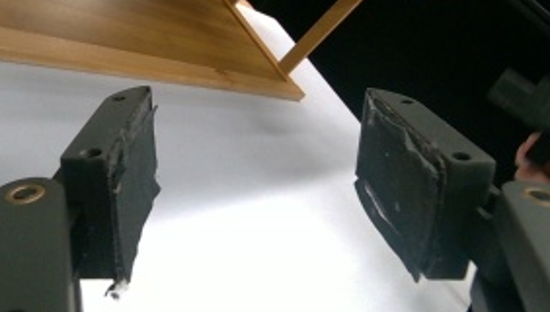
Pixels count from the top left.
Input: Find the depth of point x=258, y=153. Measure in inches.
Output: Around 14.9 inches
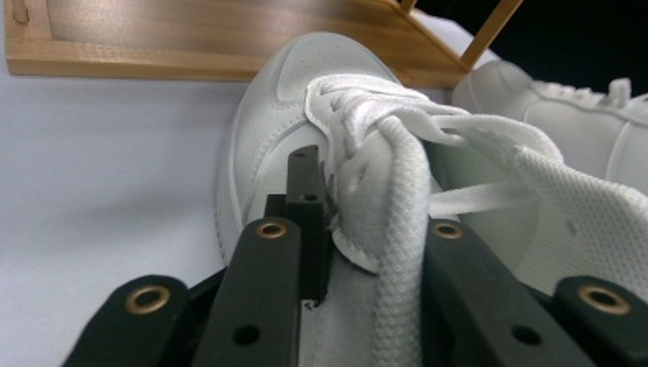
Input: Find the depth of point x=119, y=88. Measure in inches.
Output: Around 7.9 inches
